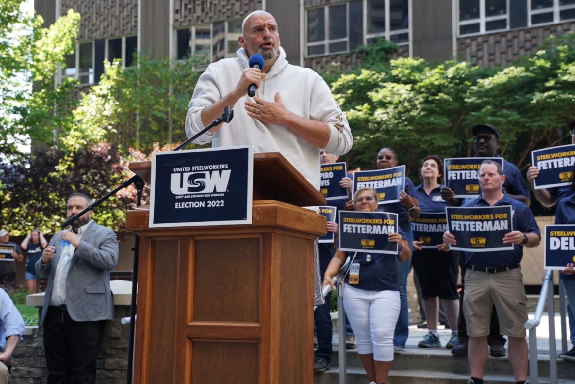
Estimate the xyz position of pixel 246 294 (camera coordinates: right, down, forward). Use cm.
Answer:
(-15, 38, 270)

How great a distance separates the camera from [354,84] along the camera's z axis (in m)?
24.0

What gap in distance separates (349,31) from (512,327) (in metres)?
23.1

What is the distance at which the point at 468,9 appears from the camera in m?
25.9

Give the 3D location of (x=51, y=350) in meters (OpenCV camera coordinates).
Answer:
(-2.27, 1.53, 7.03)

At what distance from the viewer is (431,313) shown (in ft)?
26.0

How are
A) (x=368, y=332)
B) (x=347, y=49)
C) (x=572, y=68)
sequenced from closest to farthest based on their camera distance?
(x=368, y=332) < (x=572, y=68) < (x=347, y=49)

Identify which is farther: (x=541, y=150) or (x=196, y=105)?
(x=541, y=150)

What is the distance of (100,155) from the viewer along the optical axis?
75.3 ft

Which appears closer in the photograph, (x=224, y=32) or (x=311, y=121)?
(x=311, y=121)

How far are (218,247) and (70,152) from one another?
22.0 m

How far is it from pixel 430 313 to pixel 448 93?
1527 centimetres

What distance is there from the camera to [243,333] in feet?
8.71

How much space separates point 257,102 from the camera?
10.9 ft

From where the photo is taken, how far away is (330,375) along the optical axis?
288 inches

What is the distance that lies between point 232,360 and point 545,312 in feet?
43.5

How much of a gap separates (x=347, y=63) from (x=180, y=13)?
27.3ft

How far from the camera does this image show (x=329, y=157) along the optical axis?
8.33 metres

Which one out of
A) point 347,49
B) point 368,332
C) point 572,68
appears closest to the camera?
point 368,332

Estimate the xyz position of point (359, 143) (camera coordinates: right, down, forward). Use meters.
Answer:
(2.19, -1.49, 22.38)

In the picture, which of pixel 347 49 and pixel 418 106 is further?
pixel 347 49

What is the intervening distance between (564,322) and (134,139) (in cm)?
2280

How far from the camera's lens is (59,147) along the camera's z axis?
23891 millimetres
